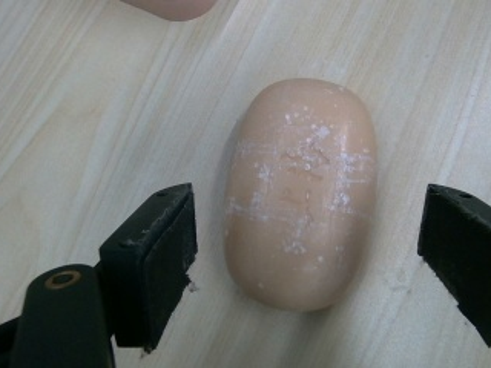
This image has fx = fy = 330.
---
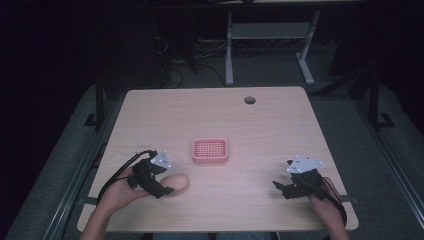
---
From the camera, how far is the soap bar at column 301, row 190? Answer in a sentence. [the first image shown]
Looking through the camera, the soap bar at column 301, row 190 is about 0.12 m away.
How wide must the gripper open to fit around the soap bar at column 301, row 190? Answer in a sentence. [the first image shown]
Width-wise, the soap bar at column 301, row 190 comes in at 0.06 m.
